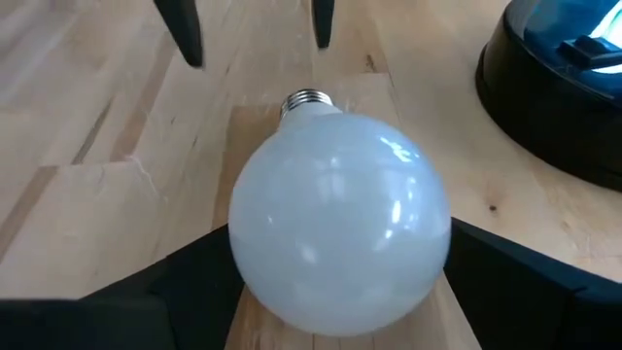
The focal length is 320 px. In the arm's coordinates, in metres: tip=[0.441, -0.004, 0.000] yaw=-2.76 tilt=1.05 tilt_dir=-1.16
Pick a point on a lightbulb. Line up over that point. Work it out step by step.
Lightbulb: at (338, 219)
Going straight down, the gripper lands at: (346, 229)
Gap right in the image ≈ -0.004 m
Gap up in the image ≈ -0.019 m, after correcting for the viewing angle (in raw pixels, the point is above the landing spot)
Image right, in the arm's axes = (cos(yaw), sin(yaw)) = (cos(-2.76), sin(-2.76)) = (-0.928, -0.372)
Image up, in the arm's axes = (-sin(yaw), cos(yaw)) = (0.372, -0.928)
Move = gap right * image right + gap up * image up = -0.004 * (-0.928, -0.372) + (-0.019) * (0.372, -0.928) = (-0.003, 0.019) m
Target = tip + move = (0.441, -0.004) + (-0.003, 0.019) = (0.438, 0.015) m
Length of the move = sqrt((-0.003)^2 + 0.019^2) = 0.019 m
Lined up before the move (within 0.02 m)? 0.019 < 0.02, so yes
